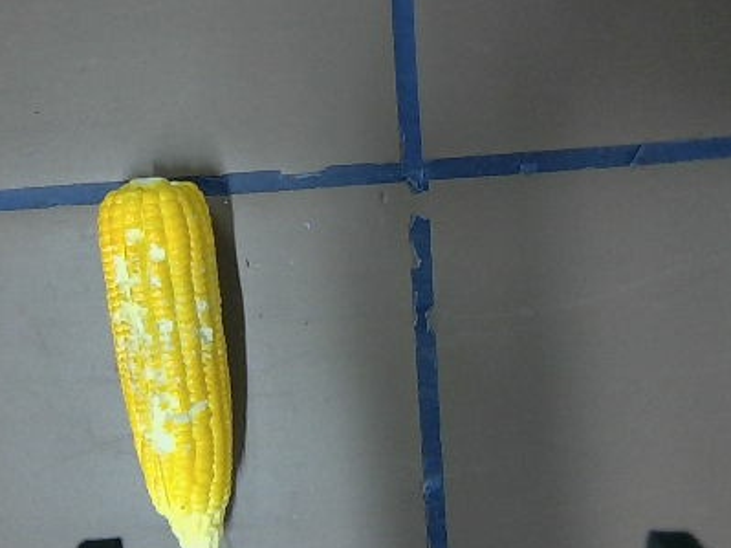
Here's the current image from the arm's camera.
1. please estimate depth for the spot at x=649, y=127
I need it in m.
0.389 m or so.
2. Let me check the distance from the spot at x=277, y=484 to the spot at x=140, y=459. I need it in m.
~0.071 m
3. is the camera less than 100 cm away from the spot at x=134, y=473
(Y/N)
Y
